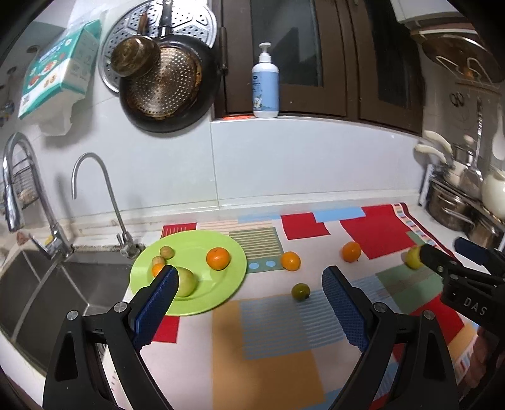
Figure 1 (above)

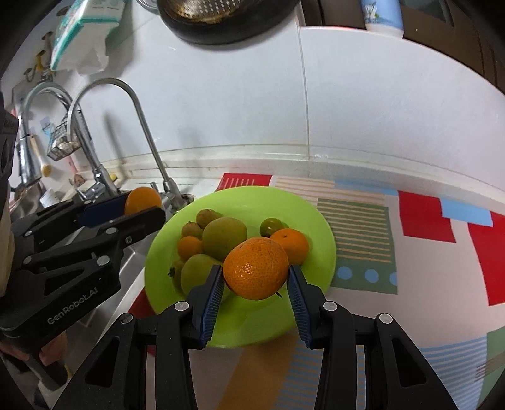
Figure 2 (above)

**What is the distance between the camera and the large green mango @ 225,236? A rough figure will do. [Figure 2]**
19 centimeters

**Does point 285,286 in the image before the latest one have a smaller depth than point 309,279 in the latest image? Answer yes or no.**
no

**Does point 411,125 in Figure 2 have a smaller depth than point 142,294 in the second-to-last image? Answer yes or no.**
no

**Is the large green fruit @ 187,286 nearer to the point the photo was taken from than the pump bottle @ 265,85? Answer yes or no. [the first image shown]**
yes

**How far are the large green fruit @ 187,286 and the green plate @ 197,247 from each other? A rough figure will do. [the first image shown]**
13 centimeters

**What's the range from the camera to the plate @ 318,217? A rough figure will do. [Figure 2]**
22 centimeters

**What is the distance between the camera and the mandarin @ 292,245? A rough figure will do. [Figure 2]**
18 centimeters

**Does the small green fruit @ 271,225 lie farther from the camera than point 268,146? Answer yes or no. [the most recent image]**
no

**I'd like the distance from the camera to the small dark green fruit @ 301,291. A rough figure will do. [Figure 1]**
27 centimeters

